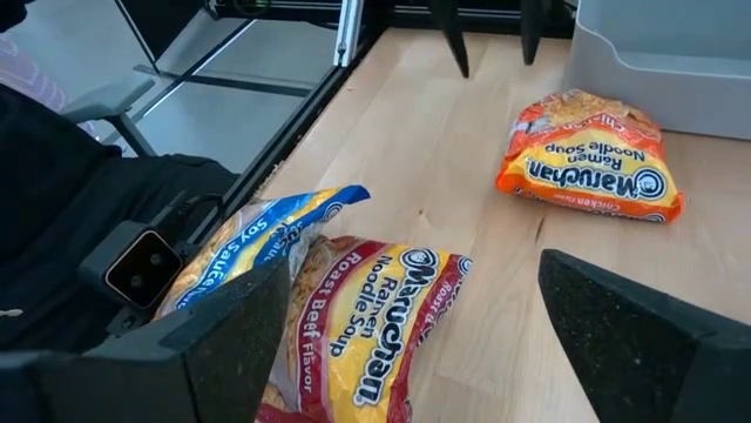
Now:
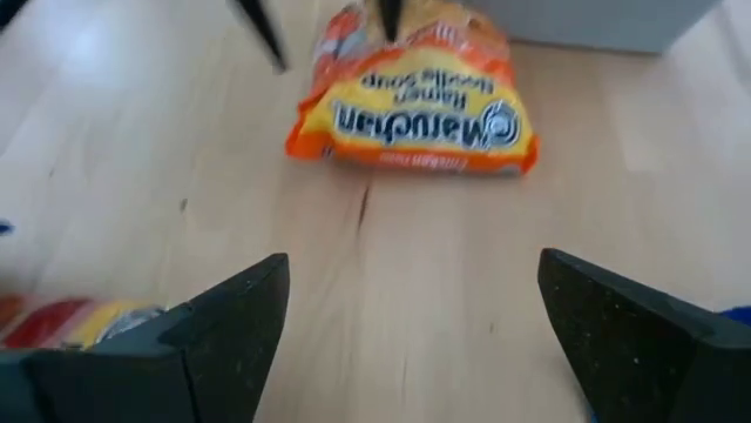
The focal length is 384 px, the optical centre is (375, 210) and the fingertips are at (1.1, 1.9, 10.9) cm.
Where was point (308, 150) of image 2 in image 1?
[507, 185]
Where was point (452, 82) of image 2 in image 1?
[611, 152]
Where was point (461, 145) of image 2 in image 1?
[616, 193]
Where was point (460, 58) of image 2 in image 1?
[619, 136]
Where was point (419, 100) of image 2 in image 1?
[586, 161]
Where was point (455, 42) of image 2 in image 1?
[615, 127]
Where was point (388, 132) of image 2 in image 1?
[562, 179]
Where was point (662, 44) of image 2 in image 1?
out of view
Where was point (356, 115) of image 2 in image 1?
[540, 167]
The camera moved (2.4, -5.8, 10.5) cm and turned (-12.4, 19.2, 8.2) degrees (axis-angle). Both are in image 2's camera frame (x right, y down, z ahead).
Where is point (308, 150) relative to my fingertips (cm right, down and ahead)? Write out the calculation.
In image 1: (507, 185)
Lens distortion: small
Without the rotation = (507, 185) rotated by (12.4, -19.2, -8.2) degrees = (365, 93)
Parallax in x = 365 − 308 = 57 px
Pixels from centre = 365 − 375 = -10 px
Depth = (focal length × move right − pixels from centre × move ahead) ÷ parallax = (384 × 2.4 − (-10) × 10.5) ÷ 57 = (921.6 − (-105)) ÷ 57 = 1026.6 ÷ 57 = 18.0 cm
Right of the camera = (x − centre x) × depth ÷ focal length = (308 − 375) × 18.0 ÷ 384 = -3.1 cm
Down from the camera = (y − centre y) × depth ÷ focal length = (150 − 210) × 18.0 ÷ 384 = -2.8 cm
Offset = (right, down, depth) − fingertips = (-3.1, -2.8, 18.0) − (1.1, 1.9, 10.9) = (-4.2, -4.7, 7.1) cm
Between the fingers? no
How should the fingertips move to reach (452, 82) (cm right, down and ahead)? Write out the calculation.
In image 1: (611, 152)
Lens distortion: small, but there's too little parallax to triangulate reliably
Estimated depth ≈ 18.4 cm
Right of the camera = (x − centre x) × depth ÷ focal length = (452 − 375) × 18.4 ÷ 384 = 3.7 cm
Down from the camera = (y − centre y) × depth ÷ focal length = (82 − 210) × 18.4 ÷ 384 = -6.1 cm
Offset = (right, down, depth) − fingertips = (3.7, -6.1, 18.4) − (1.1, 1.9, 10.9) = (2.6, -8.0, 7.5) cm
Between the fingers? no
